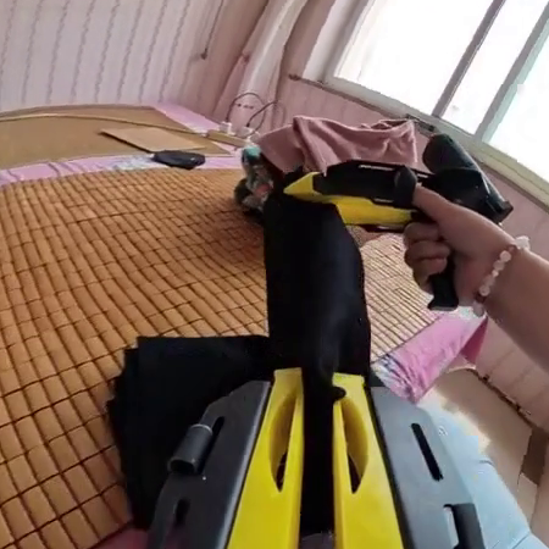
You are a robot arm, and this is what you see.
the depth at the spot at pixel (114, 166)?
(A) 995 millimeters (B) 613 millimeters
A
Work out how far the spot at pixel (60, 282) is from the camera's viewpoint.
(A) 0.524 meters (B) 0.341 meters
A
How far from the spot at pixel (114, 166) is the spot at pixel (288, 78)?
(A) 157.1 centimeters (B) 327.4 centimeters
A
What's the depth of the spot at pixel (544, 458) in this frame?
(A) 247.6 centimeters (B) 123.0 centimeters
B
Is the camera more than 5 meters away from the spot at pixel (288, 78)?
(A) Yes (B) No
B
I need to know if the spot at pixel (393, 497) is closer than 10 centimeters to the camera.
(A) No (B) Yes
B
